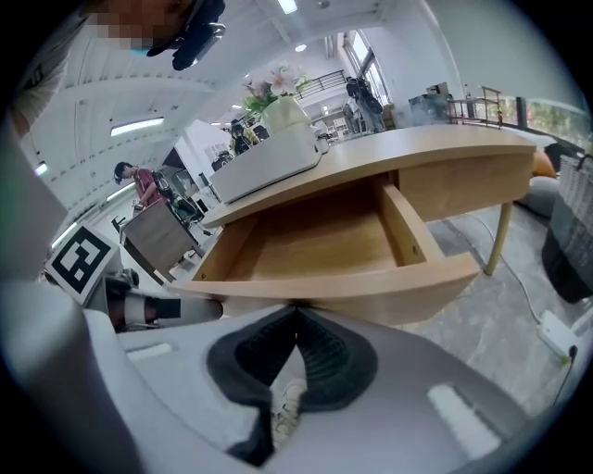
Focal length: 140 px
The white box near [263, 161] is at a depth of 242 mm.
The real-world distance between point [382, 230] and the white box near [263, 161] is approximately 240 mm.
The distance between the lens and point [183, 240] is 1150 mm.
The straight-line distance between point [391, 278] and point [418, 260] is 55 mm.
The straight-line distance between point [230, 218] and point [369, 218] is 243 mm.
The picture puts point [418, 260] at a depth of 107 mm.
Along the camera's viewing axis, point [369, 218] is 225 mm out.
Point [391, 165] is at a depth of 133 mm.
